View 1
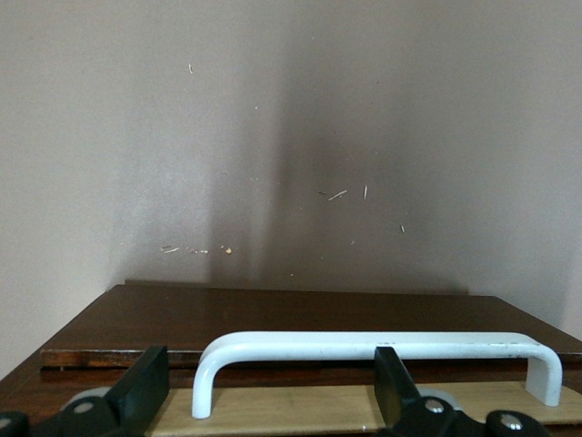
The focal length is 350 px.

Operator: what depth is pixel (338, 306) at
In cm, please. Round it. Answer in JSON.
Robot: {"value_cm": 26}
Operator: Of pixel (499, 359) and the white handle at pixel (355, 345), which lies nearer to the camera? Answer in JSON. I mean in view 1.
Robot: {"value": "white handle at pixel (355, 345)"}
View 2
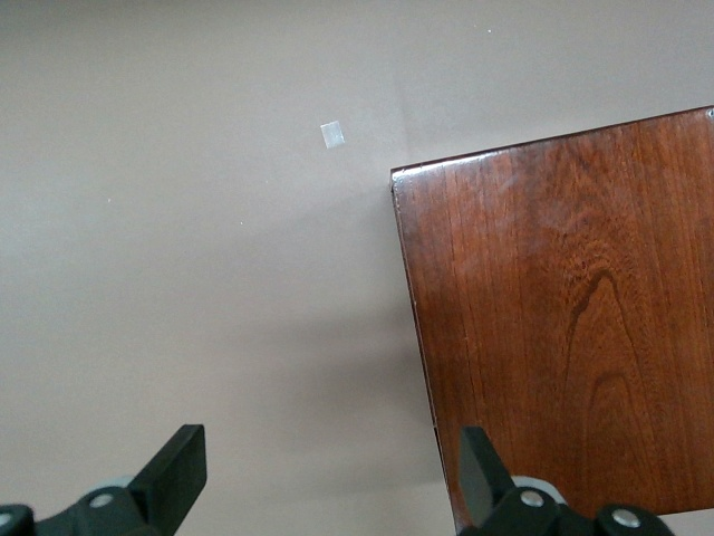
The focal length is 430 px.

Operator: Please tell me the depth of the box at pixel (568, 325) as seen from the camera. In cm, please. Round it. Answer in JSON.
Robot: {"value_cm": 36}
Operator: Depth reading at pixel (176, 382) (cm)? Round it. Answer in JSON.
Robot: {"value_cm": 61}
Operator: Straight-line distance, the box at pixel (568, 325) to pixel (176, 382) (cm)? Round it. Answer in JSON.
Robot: {"value_cm": 51}
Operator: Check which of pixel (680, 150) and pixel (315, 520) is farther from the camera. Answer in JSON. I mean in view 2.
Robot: {"value": "pixel (315, 520)"}
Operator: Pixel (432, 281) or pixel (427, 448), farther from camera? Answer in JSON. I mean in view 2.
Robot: {"value": "pixel (427, 448)"}
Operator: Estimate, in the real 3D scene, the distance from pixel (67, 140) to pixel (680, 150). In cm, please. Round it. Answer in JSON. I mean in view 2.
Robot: {"value_cm": 68}
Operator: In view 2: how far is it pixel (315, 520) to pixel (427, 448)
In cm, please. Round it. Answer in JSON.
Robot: {"value_cm": 20}
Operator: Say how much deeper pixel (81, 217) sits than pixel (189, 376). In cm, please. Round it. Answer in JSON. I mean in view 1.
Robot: {"value_cm": 10}
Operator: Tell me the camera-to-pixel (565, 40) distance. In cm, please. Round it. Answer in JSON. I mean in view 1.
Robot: {"value_cm": 30}
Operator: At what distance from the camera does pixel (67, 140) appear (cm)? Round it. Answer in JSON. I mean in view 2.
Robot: {"value_cm": 57}
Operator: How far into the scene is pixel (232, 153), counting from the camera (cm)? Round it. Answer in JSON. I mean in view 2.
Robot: {"value_cm": 56}
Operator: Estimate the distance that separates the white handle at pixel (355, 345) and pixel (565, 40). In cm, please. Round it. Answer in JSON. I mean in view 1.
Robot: {"value_cm": 33}
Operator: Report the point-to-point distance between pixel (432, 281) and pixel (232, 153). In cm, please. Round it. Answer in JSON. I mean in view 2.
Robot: {"value_cm": 34}
